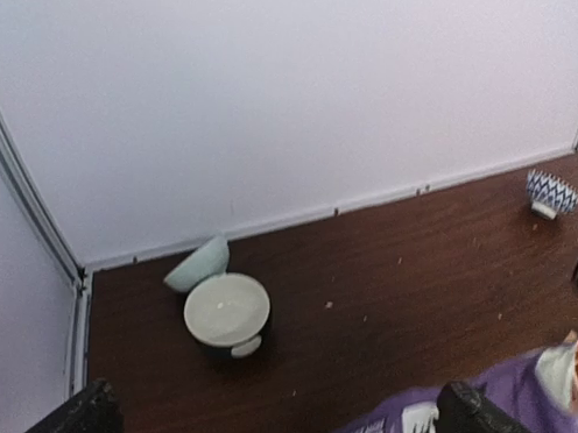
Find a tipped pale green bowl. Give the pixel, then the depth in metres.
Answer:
(197, 264), 0.511 metres

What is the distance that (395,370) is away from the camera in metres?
0.461

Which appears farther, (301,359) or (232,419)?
(301,359)

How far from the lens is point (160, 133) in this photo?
539mm

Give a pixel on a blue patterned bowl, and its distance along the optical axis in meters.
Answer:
[552, 192], 0.576 meters

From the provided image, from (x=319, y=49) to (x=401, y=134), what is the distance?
0.224 m

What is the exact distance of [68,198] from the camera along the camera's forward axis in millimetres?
558

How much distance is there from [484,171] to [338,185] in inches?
13.12

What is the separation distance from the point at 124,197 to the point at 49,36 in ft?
0.907

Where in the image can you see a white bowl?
[226, 309]

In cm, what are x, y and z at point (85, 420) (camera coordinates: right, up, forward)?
(-4.7, -4.8, 7.5)

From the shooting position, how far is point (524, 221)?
636 millimetres

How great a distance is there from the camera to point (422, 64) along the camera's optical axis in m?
0.582

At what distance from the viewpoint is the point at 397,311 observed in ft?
1.731

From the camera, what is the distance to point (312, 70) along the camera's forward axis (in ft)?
1.785

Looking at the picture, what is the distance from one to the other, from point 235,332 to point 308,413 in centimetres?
13.2

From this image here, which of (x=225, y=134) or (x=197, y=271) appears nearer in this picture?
(x=197, y=271)

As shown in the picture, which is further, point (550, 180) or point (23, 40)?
point (550, 180)

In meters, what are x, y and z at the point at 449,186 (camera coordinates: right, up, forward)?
(0.316, 0.057, 0.729)

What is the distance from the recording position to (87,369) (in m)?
0.477
